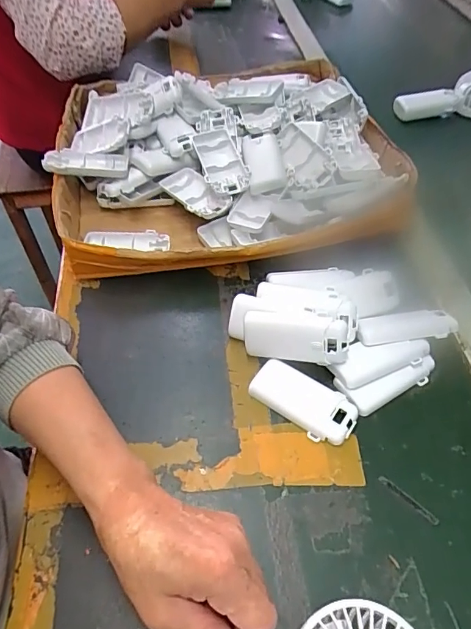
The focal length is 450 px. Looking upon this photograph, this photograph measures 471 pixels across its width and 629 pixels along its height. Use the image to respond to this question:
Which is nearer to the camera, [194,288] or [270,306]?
[270,306]

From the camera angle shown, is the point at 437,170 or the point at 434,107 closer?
the point at 434,107

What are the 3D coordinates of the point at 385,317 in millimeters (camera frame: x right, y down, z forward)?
(148, 3, 444)

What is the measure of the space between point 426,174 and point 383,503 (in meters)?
0.71

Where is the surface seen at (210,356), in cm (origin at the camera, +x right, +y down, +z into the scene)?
(-2.4, 4.1, 43.8)

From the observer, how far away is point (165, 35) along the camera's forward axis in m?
0.87

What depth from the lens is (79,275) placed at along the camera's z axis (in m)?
0.48

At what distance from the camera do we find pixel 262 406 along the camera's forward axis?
0.41 m

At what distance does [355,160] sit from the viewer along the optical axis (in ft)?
1.76

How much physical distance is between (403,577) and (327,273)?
27.3cm

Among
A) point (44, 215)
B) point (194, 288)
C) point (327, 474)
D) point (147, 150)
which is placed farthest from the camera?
point (44, 215)

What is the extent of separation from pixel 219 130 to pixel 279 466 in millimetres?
388

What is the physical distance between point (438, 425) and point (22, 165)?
0.97 m

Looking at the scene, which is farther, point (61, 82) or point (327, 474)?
point (61, 82)

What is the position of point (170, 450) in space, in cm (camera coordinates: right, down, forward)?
(-5.5, 11.4, 37.9)

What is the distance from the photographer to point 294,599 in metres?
0.32

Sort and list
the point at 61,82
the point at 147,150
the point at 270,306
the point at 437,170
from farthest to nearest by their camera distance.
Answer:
the point at 437,170
the point at 61,82
the point at 147,150
the point at 270,306

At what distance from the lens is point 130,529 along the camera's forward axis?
0.27 metres

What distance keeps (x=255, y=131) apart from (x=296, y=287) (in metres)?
0.22

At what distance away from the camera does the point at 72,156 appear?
53.8 cm

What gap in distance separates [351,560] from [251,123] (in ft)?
1.56

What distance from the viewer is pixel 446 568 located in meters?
0.33

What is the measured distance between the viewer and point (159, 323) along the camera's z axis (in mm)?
467
